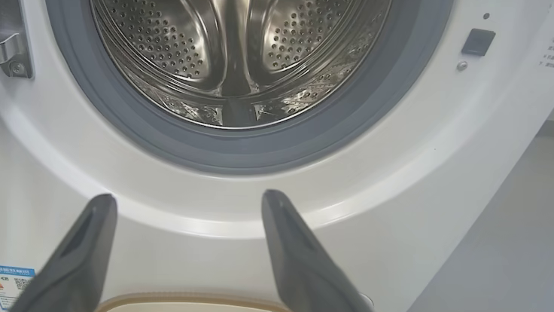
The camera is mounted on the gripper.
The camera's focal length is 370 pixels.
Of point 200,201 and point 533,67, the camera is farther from point 200,201.
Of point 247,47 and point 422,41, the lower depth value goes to point 422,41.
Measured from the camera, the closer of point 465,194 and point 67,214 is point 67,214.
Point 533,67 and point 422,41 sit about 0.095 m from each other.
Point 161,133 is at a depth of 0.348 m.
